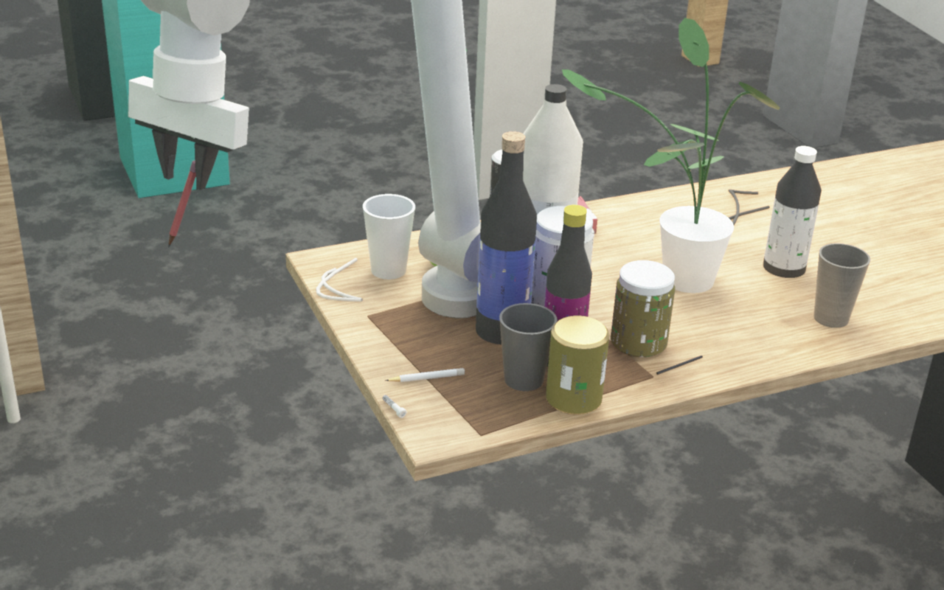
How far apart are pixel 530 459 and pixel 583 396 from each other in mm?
1276

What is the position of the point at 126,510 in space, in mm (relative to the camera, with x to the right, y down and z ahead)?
(-724, 452, 2725)

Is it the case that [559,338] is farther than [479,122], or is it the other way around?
[479,122]

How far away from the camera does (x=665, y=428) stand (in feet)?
9.97

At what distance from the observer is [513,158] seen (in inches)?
66.72

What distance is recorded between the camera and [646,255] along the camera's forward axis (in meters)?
2.06

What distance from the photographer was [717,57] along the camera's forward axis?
5.02 meters

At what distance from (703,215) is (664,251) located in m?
0.08

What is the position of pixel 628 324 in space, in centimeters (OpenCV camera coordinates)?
(21.4, 4.0, 177.8)

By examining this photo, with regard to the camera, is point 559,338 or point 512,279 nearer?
point 559,338

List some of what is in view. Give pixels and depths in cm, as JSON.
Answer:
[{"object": "jar", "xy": [642, 308], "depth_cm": 175.7}]

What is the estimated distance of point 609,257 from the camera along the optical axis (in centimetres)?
204.7

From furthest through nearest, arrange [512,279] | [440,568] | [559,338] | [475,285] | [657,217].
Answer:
[440,568], [657,217], [475,285], [512,279], [559,338]

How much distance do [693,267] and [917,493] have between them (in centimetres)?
124.2

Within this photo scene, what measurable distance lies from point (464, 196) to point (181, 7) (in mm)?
575

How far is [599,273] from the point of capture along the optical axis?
6.571ft

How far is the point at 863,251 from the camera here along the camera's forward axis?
1.87m

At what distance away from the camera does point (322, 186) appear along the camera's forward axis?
402.9cm
